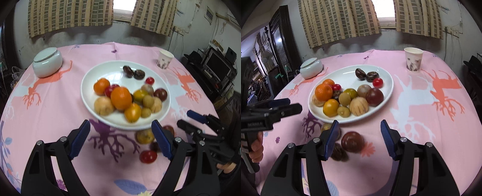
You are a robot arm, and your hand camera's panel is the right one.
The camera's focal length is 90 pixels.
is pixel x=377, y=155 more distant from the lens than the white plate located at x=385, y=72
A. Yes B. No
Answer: B
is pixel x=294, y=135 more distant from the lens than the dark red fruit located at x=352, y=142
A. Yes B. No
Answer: A
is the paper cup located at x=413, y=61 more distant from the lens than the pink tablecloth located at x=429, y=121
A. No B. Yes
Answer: B
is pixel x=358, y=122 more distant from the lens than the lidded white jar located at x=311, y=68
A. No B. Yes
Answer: A
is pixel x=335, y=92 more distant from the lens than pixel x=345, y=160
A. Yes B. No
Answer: A
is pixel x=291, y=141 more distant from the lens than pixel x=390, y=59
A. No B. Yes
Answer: A
